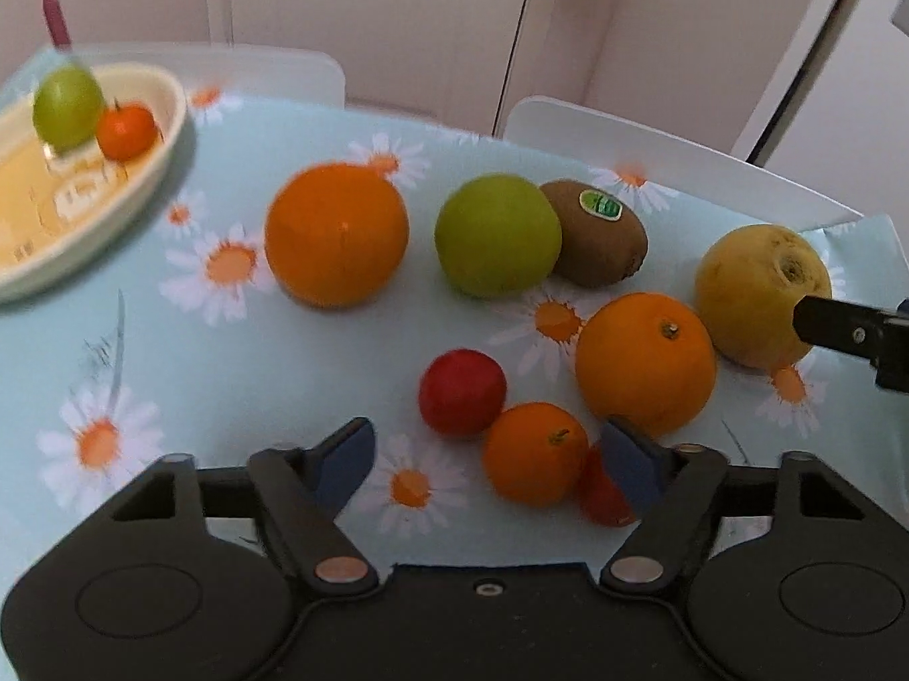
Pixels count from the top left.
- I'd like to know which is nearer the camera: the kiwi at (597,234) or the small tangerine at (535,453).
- The small tangerine is nearer the lens.
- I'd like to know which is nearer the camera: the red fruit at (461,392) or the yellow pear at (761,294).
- The red fruit is nearer the lens.
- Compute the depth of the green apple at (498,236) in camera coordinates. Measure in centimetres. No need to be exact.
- Approximately 20 centimetres.
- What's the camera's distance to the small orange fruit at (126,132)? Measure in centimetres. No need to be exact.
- Roughly 22 centimetres from the viewpoint.
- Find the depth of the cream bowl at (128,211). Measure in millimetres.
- Roughly 195 millimetres from the viewpoint.
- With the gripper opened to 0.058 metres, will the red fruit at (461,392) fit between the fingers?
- Yes
